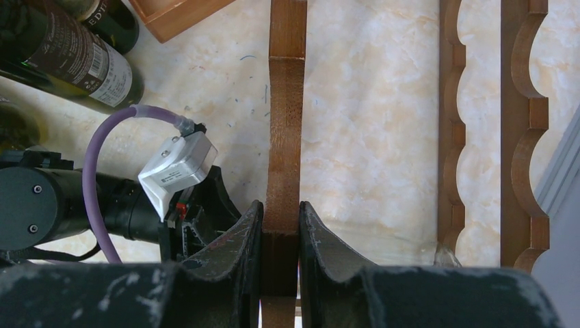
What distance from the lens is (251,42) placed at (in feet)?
1.270

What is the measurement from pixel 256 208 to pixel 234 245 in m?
0.039

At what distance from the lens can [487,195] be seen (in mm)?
385

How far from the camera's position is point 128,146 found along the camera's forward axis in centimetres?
37.5

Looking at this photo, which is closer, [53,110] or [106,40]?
[106,40]

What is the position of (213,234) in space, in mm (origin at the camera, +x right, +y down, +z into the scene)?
(-71, 63, 275)

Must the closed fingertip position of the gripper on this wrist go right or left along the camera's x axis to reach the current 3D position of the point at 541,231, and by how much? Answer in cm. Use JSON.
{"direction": "right", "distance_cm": 20.3}

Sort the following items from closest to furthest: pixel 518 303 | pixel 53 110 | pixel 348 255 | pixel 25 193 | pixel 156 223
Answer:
pixel 518 303 → pixel 348 255 → pixel 25 193 → pixel 156 223 → pixel 53 110

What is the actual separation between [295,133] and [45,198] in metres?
0.187

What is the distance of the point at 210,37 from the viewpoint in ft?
1.266

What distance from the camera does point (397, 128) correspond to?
386 mm

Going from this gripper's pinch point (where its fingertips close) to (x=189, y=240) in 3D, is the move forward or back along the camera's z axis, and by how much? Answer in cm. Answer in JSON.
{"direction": "forward", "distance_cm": 10.5}

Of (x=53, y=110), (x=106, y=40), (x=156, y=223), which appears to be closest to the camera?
(x=156, y=223)

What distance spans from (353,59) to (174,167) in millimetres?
283

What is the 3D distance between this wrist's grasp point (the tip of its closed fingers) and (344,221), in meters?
0.245

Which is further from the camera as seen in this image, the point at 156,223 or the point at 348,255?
the point at 156,223

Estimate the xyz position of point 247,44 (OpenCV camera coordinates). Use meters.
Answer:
(-0.056, -0.160, 0.387)

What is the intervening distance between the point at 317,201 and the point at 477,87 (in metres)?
0.264

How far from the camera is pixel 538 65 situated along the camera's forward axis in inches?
15.65

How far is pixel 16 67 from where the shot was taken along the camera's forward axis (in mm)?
221

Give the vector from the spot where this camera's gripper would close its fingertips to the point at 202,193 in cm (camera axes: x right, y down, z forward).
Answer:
(-8.0, 0.5, 13.4)

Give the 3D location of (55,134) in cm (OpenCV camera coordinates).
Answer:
(-30.0, -4.1, 37.4)

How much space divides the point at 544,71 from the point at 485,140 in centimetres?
12.8

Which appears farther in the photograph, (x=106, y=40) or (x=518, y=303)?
(x=106, y=40)

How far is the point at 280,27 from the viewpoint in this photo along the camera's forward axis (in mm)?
124

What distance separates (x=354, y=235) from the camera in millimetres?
377
